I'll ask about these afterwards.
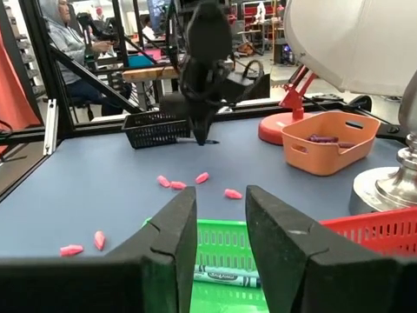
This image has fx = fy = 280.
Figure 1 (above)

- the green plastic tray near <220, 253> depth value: 282 millimetres
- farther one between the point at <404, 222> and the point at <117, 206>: The point at <117, 206>
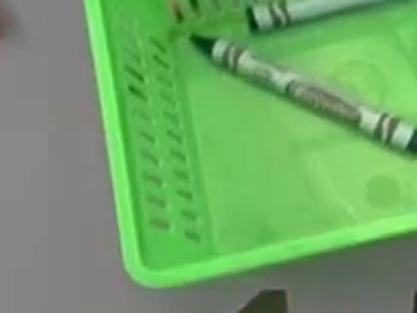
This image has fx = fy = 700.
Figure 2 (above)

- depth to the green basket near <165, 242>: 207 millimetres
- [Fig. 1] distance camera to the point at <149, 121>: 675 millimetres
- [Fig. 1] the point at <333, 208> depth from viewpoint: 375 millimetres
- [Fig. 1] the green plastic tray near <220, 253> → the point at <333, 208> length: 179 millimetres
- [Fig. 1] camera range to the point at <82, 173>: 529 millimetres
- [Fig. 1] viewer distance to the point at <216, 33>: 367 millimetres
